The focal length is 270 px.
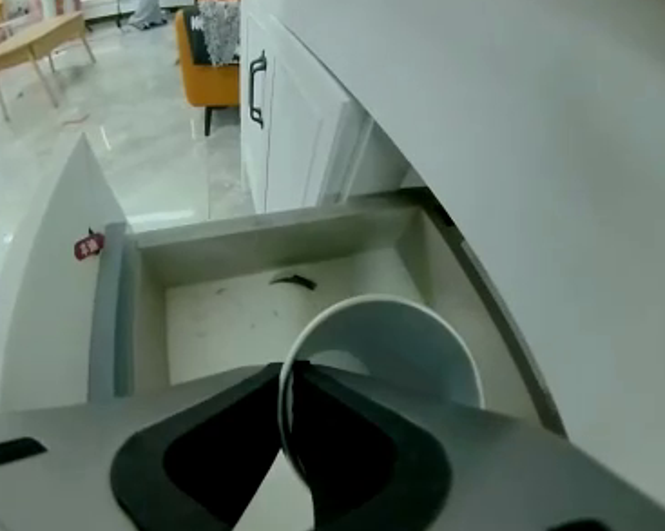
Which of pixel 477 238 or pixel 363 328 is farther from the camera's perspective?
pixel 363 328

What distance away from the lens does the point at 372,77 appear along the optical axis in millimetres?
123

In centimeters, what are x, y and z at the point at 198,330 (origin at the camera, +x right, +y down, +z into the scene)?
(-10.1, 5.2, 19.1)

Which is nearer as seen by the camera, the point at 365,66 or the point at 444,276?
the point at 365,66

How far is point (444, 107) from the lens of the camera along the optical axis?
0.286 ft

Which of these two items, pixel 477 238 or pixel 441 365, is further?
pixel 441 365

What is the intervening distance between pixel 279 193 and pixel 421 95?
0.319 m

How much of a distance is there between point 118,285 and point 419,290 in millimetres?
228

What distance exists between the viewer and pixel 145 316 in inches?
5.75

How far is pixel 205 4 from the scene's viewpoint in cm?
62.4

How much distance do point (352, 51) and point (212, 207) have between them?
0.872 meters

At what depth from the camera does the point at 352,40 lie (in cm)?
12.7

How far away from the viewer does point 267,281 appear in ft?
0.733

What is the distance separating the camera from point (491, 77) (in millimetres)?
65

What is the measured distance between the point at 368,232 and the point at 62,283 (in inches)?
8.22

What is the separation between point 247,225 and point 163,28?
3.483m

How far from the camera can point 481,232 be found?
89 millimetres

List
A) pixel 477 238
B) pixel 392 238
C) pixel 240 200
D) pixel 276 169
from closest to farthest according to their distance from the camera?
pixel 477 238 → pixel 392 238 → pixel 276 169 → pixel 240 200

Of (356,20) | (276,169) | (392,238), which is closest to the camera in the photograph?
(356,20)

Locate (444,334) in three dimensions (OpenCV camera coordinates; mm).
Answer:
(50, 31, 119)

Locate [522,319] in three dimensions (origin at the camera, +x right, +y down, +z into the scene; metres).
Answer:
(0.060, 0.018, 0.079)

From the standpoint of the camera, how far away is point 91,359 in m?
0.096

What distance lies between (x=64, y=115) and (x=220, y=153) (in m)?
1.135
